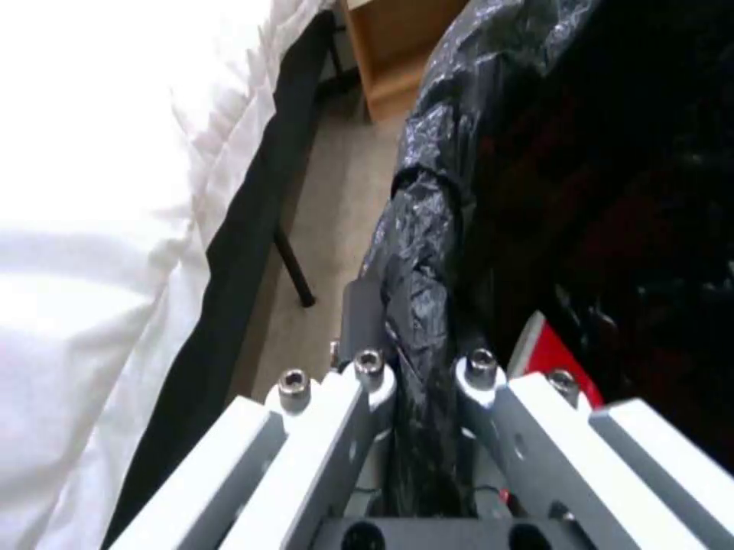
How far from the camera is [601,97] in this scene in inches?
6.15

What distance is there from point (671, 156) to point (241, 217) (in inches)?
19.06

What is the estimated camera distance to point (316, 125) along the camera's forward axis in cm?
141.9

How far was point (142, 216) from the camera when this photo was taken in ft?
0.912

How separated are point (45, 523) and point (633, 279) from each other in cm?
34.0

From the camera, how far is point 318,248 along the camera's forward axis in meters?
0.930

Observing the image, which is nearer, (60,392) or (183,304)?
(60,392)

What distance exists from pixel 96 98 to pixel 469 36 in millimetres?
267

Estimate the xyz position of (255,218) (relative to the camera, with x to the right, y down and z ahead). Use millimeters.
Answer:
(-170, -66, 578)

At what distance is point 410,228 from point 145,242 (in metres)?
0.246

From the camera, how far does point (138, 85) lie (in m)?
0.303

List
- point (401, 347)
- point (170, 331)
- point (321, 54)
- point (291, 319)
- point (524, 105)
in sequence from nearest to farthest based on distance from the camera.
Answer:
point (401, 347), point (524, 105), point (170, 331), point (291, 319), point (321, 54)

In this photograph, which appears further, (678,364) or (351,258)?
(351,258)

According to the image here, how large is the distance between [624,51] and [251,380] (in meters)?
0.703

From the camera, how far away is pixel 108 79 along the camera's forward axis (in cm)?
27.5

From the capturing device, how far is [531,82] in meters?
0.127

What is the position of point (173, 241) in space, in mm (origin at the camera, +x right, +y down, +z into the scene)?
(-159, -21, 308)

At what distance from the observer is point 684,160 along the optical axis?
17.5cm

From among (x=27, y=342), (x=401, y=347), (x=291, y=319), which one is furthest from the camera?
(x=291, y=319)

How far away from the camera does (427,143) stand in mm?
116

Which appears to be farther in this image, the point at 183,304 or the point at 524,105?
the point at 183,304

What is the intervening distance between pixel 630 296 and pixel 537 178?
8.7 centimetres

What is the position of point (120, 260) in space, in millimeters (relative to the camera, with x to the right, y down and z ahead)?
(-170, -8, 257)
